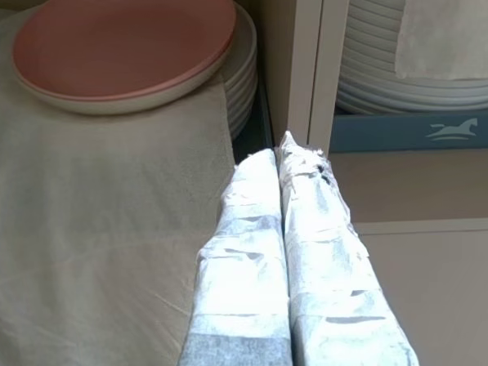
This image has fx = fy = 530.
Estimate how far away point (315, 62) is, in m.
0.308
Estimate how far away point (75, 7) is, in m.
0.483
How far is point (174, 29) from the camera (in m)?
0.458
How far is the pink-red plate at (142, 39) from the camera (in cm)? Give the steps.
True span ≈ 18.0 cm
Edges: (14, 62), (234, 23)
Span in pixels = √((234 - 14)² + (62 - 23)²) = 223 px
Depth = focal length · true span / span in pixels = 530 · 18.0 / 223 = 42.8 cm
